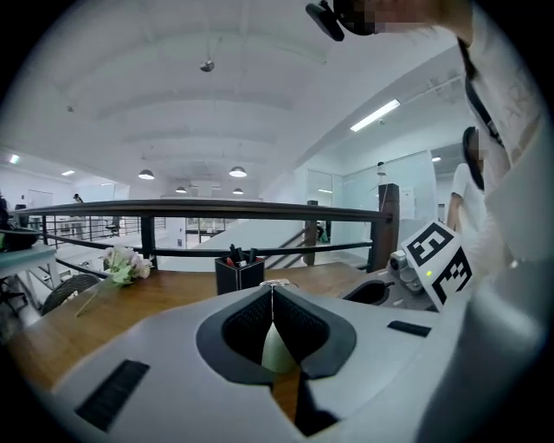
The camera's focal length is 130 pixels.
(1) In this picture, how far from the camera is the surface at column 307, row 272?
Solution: It's roughly 54 cm from the lens.
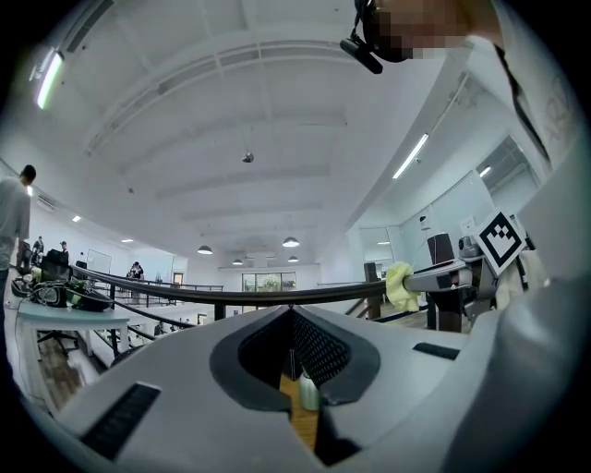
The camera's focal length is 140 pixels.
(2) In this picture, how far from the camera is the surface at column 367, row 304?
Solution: It's roughly 230 cm from the lens.
